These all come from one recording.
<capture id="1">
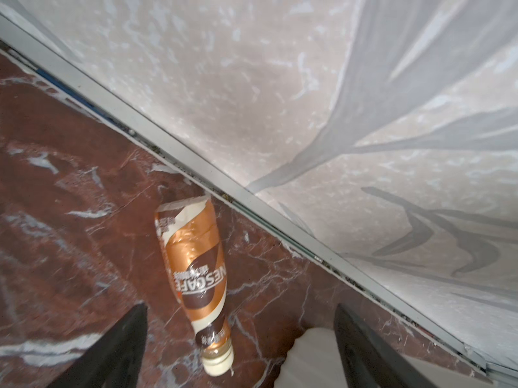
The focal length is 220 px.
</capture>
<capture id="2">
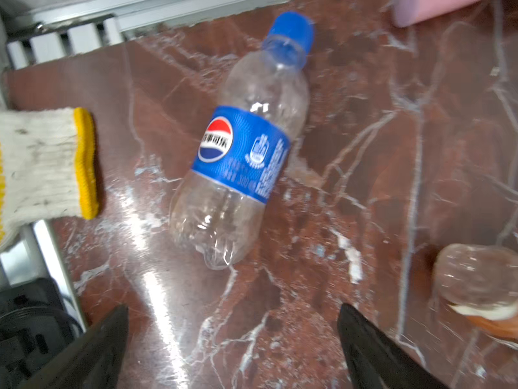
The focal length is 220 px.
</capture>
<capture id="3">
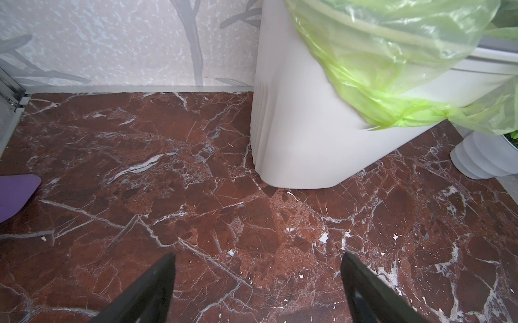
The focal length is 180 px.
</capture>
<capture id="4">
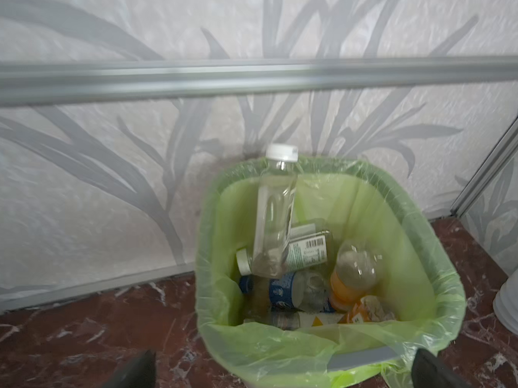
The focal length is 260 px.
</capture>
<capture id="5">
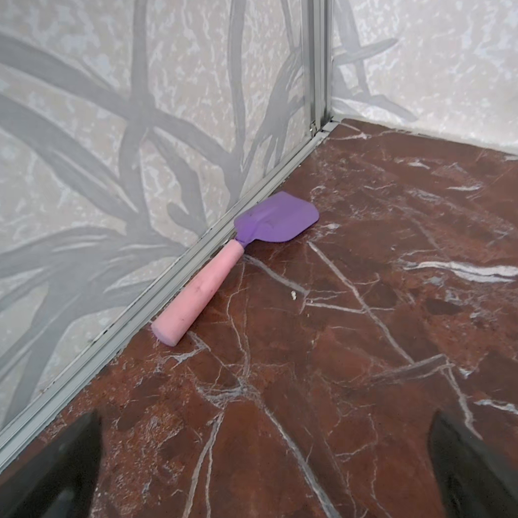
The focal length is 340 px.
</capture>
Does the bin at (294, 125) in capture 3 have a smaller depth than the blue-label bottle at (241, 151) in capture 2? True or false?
false

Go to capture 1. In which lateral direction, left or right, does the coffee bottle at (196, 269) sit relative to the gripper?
left

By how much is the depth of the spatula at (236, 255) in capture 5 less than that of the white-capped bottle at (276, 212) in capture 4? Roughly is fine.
73 millimeters

